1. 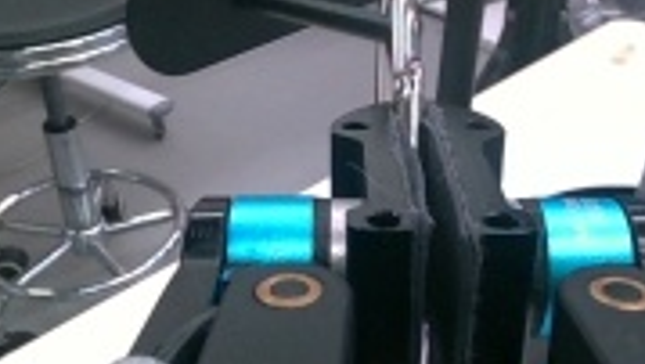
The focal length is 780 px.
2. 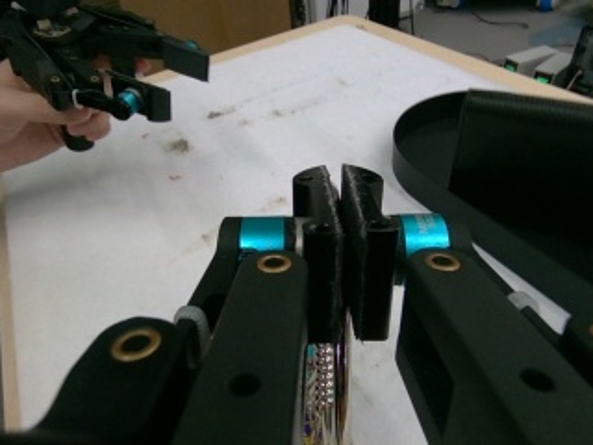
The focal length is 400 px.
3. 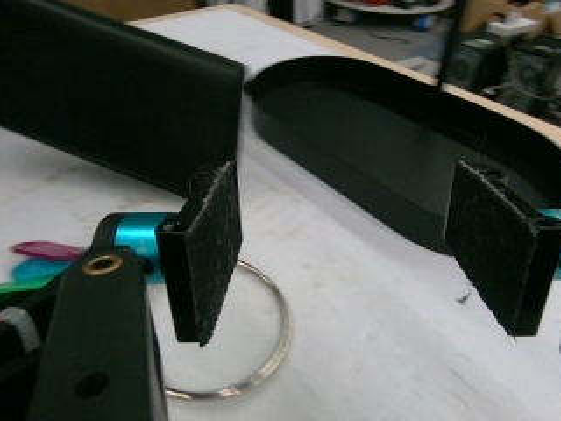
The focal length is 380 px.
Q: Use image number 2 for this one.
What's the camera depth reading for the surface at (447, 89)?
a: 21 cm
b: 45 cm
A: b
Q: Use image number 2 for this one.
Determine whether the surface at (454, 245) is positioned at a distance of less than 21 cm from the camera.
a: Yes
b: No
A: a
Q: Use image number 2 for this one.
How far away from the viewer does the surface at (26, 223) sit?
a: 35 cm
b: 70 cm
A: a
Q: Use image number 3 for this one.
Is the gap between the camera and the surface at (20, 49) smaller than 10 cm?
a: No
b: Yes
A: a
